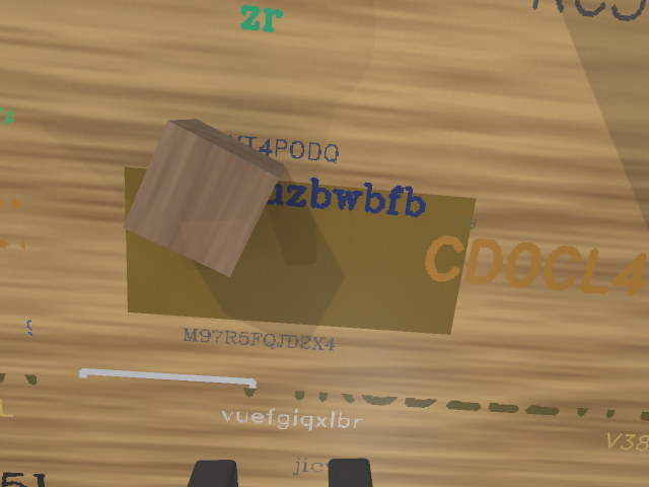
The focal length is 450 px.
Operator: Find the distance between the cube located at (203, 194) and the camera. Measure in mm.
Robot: About 116 mm.
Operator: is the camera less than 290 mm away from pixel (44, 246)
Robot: Yes.
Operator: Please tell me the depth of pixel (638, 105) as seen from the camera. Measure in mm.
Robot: About 144 mm.
